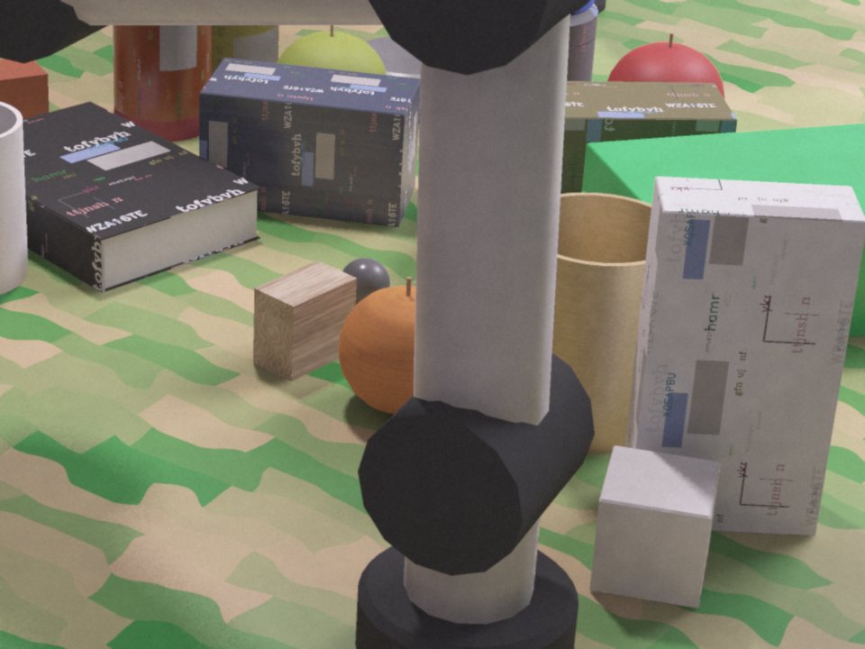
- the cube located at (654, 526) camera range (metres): 0.953
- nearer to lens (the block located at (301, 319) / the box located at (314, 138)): block
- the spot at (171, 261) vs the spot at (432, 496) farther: spot at (171, 261)
